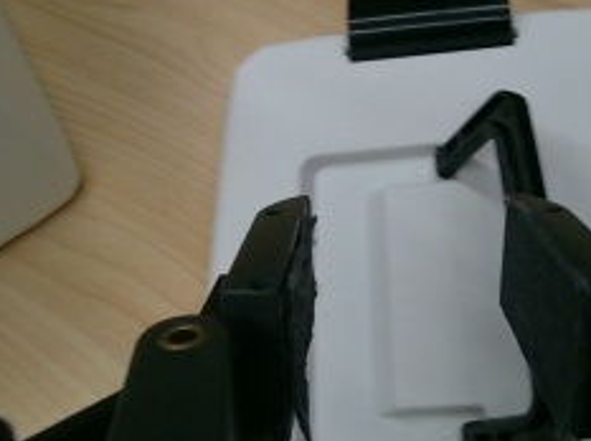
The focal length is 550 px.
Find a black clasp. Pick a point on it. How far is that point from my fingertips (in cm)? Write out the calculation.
Where the fingertips would meet: at (407, 242), depth ~ 11.2 cm
Black clasp: at (429, 13), depth ~ 22.2 cm
Forward = object depth - fingertip depth = 22.2 - 11.2 = 11.0 cm
Right of the fingertips ~ 1.8 cm
Down from the fingertips ~ -8.4 cm
Straight-line distance = sqrt(forward**2 + right**2 + down**2) = sqrt(11.0**2 + 1.8**2 + (-8.4)**2) = 14.0 cm
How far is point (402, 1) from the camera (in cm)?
22.7
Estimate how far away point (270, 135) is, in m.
0.221
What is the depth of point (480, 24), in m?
0.220
